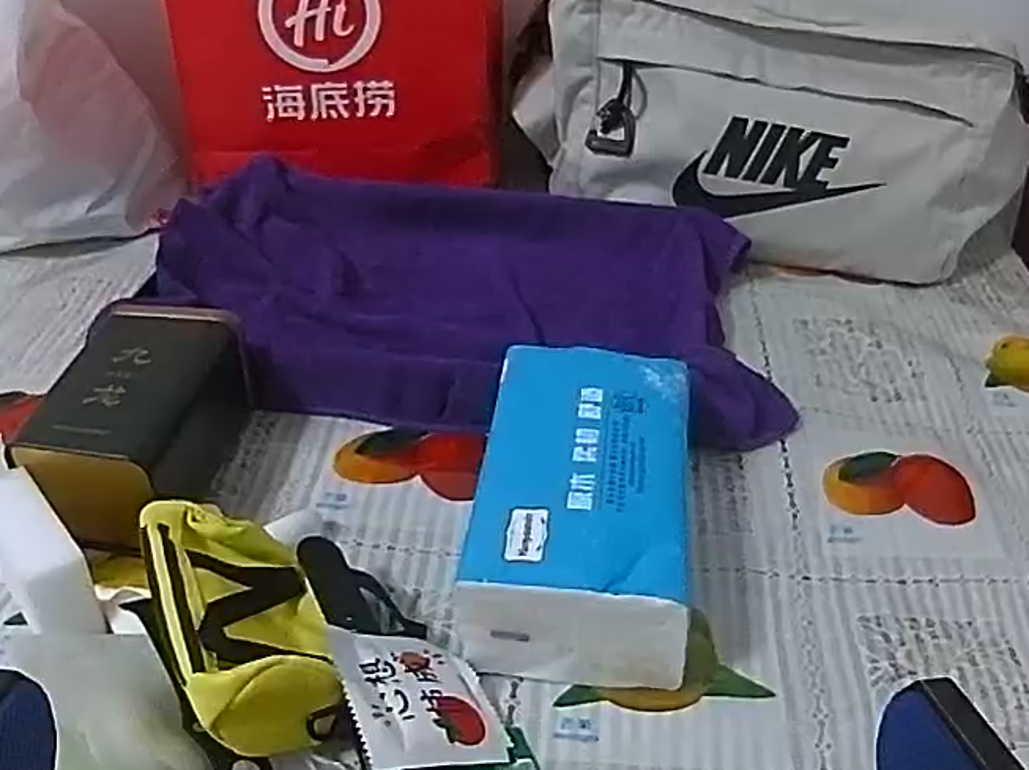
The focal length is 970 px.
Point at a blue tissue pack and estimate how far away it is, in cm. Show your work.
Pixel: (574, 570)
Endpoints: (473, 503), (687, 527)
Size in the image = √((687 - 473)² + (527 - 503)²) = 215 px
Actual size ≈ 8.5 cm
Depth = focal length × actual size / size in the image = 970 × 8.5 / 215 = 38.3 cm
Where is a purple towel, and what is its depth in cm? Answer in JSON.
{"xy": [382, 301], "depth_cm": 60.3}
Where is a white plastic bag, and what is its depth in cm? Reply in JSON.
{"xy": [5, 129], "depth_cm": 58.9}
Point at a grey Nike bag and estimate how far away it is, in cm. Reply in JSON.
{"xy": [862, 137], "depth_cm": 58.9}
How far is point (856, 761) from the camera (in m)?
0.337
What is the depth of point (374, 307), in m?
0.591
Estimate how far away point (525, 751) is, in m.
0.346
